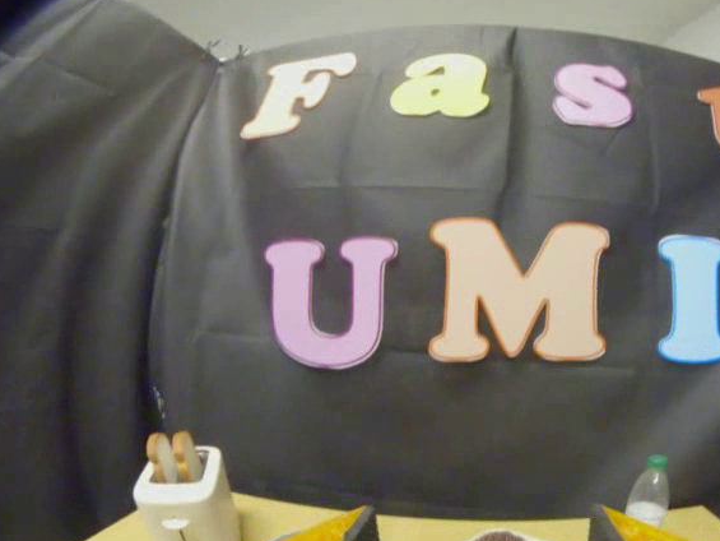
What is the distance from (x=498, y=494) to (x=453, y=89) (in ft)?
3.187

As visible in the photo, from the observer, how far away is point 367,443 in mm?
787

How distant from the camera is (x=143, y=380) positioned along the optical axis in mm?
983

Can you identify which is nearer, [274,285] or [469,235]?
[469,235]

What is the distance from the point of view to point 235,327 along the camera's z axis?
897mm

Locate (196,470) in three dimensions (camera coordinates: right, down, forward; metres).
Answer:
(-0.287, 0.329, 0.563)

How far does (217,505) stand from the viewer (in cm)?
49.3

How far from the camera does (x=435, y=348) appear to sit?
75.9 cm

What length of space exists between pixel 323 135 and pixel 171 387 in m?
0.748

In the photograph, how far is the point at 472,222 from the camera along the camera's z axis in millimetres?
761

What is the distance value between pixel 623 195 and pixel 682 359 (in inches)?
15.46

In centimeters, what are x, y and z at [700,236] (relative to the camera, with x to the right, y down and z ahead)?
(64.7, -11.8, 62.6)

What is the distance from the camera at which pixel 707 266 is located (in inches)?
24.06

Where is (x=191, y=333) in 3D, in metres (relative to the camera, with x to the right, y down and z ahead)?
(-0.408, 0.143, 0.933)

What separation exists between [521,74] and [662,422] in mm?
898

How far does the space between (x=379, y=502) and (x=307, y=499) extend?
177mm

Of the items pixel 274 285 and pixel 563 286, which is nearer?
pixel 563 286

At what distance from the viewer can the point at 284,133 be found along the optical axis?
2.970 feet

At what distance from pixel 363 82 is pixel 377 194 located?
32.6cm

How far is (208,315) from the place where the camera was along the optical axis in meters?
0.921

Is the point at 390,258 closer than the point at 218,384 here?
Yes
